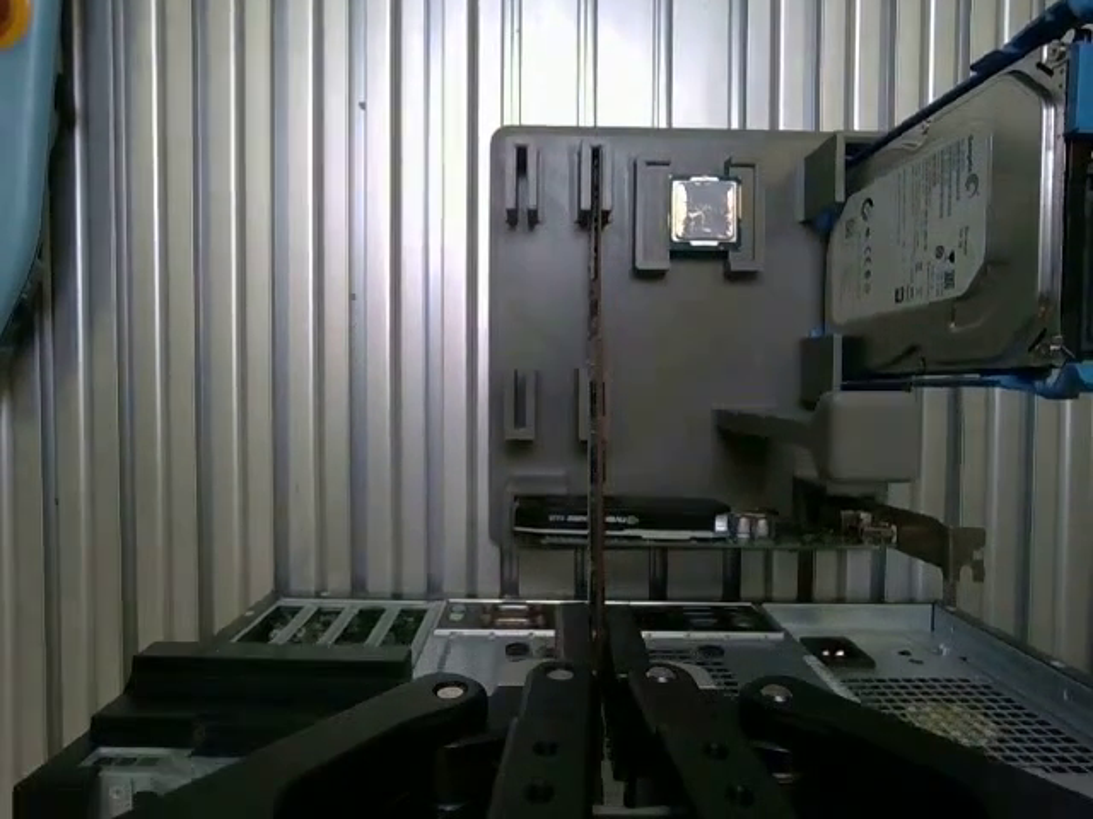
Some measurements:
Input: Suppose the picture is reflected across a vertical line. Would the drive then sit to the left or right of the chip @ (704, 209)?
Output: Left
Input: With x increasing rightward, is the step dx from the drive to the image centre positive?
Output: No
Input: Which is safer from a crop that removes the top part of the photo, the upright card @ (683, 521) or the drive?
Output: The upright card
Input: Pulling a blind down over this picture from the top, which disappears first: the upright card @ (683, 521) or the drive?
Output: The drive
